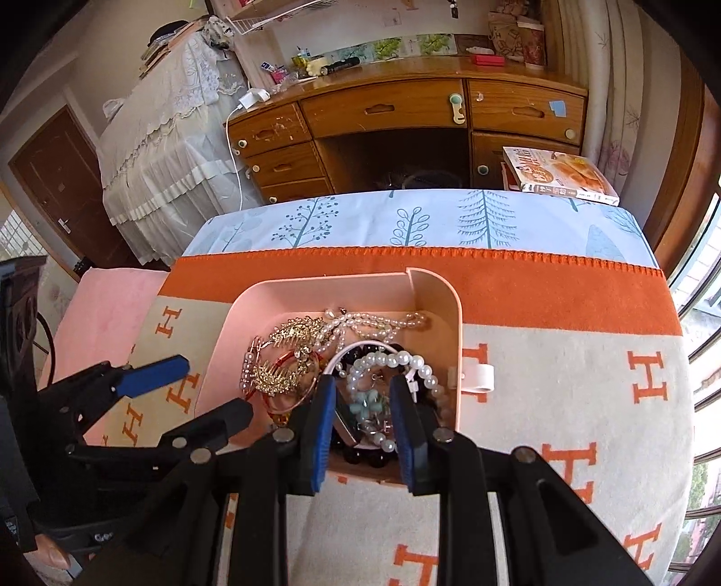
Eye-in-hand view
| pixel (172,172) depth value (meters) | 0.904 |
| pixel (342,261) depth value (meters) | 0.268 |
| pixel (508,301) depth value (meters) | 0.198 |
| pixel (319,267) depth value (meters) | 0.272 |
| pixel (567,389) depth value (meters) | 0.149 |
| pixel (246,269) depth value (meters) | 0.306 |
